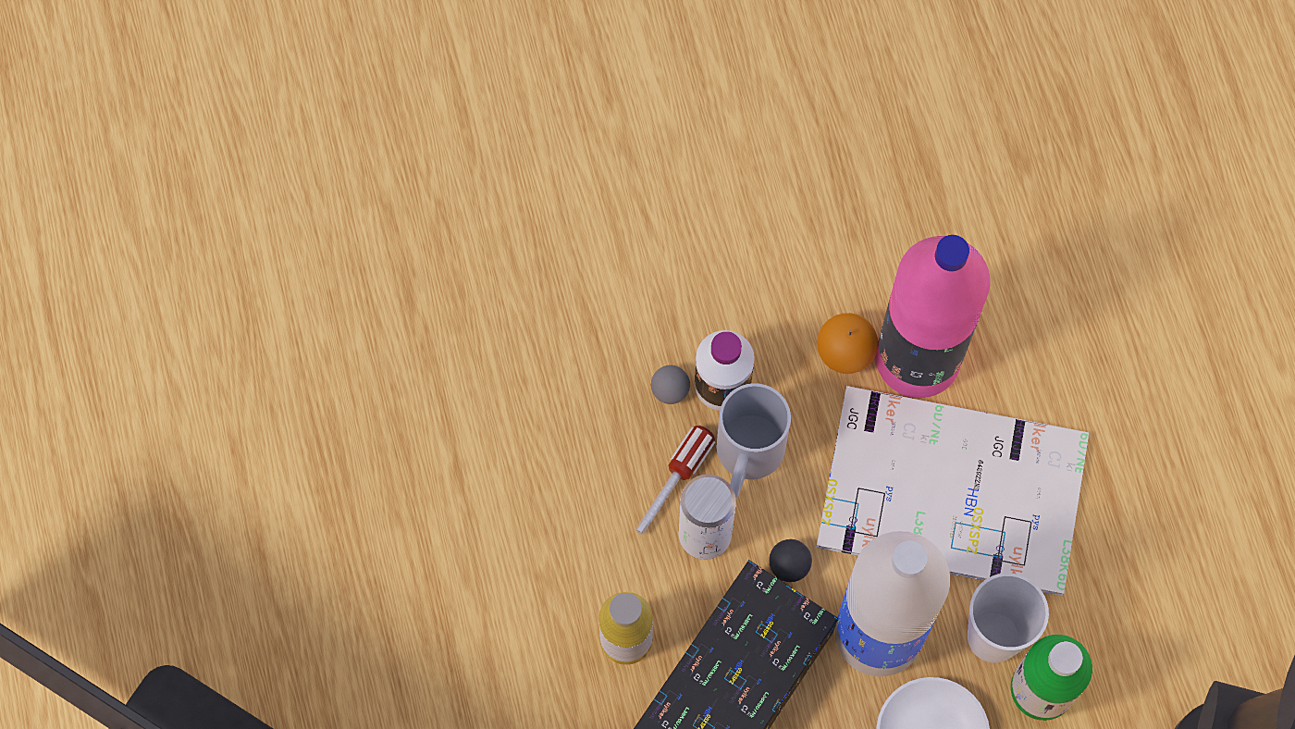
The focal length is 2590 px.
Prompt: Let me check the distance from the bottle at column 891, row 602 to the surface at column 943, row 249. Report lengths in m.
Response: 0.3 m.

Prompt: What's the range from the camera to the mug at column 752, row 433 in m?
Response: 2.6 m.

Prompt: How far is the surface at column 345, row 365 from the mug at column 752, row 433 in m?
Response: 0.4 m.

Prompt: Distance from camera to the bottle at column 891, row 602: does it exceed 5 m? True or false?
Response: False.

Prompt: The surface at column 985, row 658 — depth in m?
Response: 2.5 m.

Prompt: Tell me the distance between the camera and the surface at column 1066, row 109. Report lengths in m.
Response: 2.7 m.

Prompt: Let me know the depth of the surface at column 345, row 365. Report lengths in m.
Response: 2.7 m.

